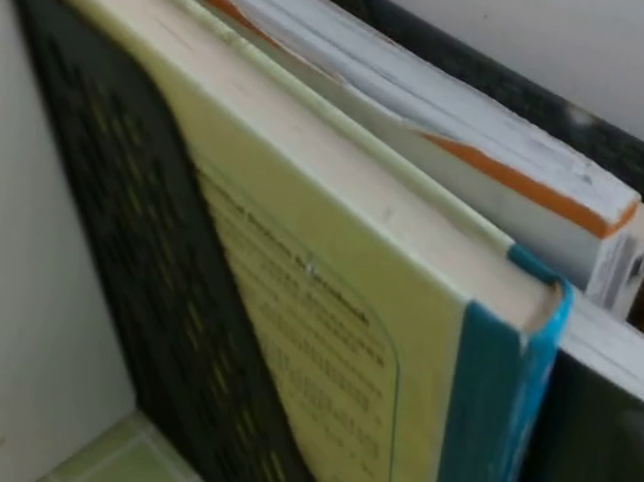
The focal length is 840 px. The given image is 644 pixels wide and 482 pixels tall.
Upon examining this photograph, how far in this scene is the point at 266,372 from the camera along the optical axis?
0.33 metres

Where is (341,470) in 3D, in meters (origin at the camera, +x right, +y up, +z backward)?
(0.007, -0.086, -0.314)

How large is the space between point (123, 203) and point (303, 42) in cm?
11.0

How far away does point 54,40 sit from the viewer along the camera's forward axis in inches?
12.59

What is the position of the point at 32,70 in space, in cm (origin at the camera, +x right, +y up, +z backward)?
(-11.8, 7.0, -35.3)

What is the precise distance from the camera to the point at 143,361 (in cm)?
44.8

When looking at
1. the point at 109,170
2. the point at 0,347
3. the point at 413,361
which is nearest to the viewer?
the point at 413,361

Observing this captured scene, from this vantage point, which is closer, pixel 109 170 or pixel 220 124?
pixel 220 124

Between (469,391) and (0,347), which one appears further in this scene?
(0,347)

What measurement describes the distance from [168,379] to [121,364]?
0.238ft

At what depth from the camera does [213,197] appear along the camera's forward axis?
0.937ft

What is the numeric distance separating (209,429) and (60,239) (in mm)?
118

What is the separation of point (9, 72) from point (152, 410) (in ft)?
0.71

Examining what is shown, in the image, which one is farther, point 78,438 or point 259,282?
point 78,438

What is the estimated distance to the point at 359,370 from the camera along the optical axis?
0.26 meters

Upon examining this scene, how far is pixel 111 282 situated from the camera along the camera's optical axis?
42.0 centimetres

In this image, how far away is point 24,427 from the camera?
462 millimetres

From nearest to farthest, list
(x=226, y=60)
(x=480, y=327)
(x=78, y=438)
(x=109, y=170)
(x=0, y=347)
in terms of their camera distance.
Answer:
1. (x=480, y=327)
2. (x=226, y=60)
3. (x=109, y=170)
4. (x=0, y=347)
5. (x=78, y=438)

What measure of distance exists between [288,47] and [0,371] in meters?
0.25

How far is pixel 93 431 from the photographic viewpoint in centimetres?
50.6

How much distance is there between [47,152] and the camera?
15.10 inches

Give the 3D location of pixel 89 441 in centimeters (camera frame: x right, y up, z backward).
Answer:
(-13.8, -11.9, -50.7)

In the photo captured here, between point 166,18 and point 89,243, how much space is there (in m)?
0.17
